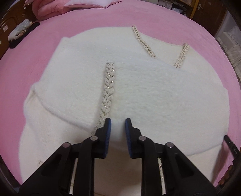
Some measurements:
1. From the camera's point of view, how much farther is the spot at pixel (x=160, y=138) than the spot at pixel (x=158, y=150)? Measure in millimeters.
65
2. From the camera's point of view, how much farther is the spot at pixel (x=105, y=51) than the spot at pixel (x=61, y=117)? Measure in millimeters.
34
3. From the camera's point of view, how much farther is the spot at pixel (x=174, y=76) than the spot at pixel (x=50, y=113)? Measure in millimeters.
22
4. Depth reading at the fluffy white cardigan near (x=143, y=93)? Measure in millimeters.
154
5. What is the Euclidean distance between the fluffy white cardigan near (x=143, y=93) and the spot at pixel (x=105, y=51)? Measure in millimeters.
116
